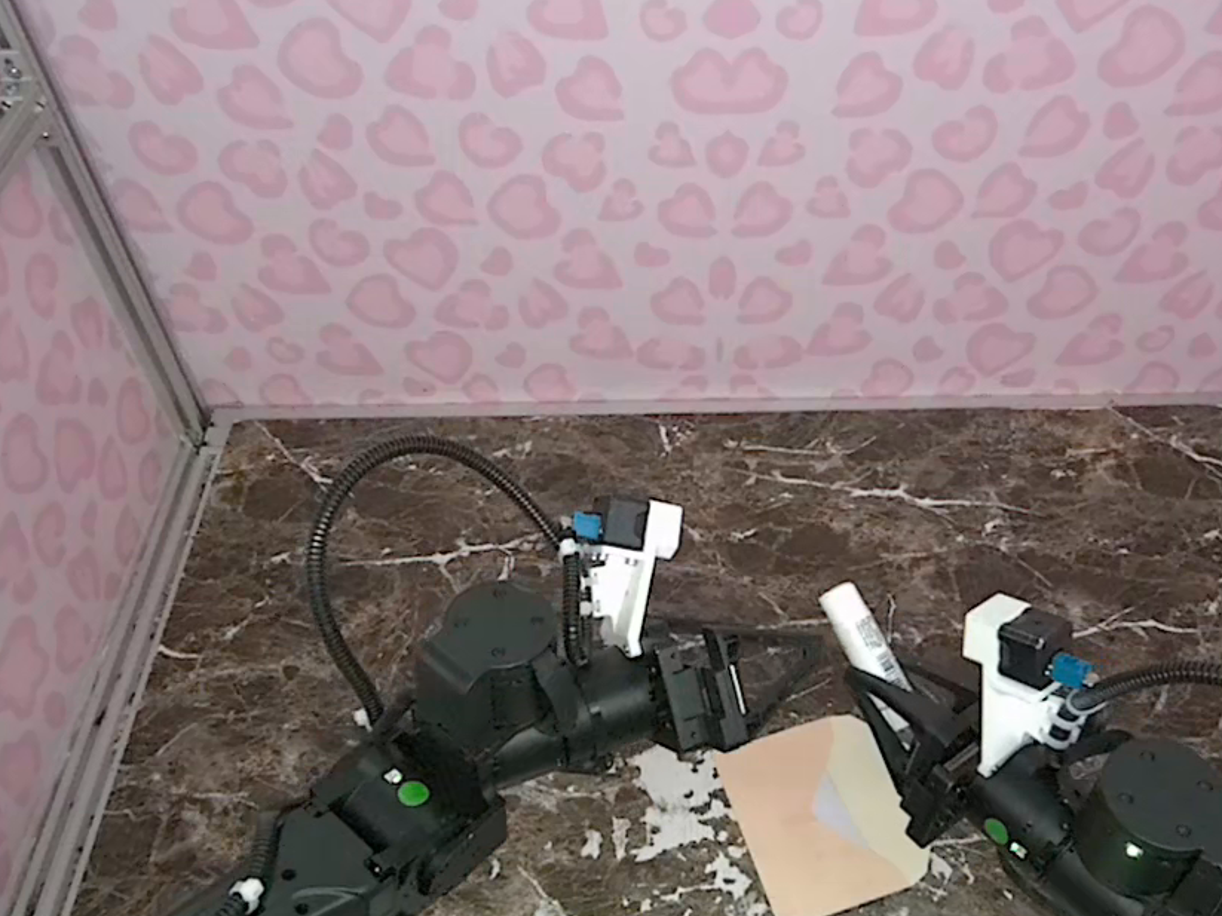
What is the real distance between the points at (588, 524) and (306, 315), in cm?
66.1
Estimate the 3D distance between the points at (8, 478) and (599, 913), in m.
0.62
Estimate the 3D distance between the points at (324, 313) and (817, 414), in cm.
54.0
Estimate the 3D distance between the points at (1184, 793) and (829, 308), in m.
0.74
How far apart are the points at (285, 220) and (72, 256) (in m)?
0.20
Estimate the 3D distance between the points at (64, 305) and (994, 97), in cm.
87.7
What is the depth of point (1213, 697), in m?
1.01
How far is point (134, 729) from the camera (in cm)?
99.1
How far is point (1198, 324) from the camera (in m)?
1.19
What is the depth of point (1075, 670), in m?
0.55
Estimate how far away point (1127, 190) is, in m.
1.07
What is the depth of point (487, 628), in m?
0.55
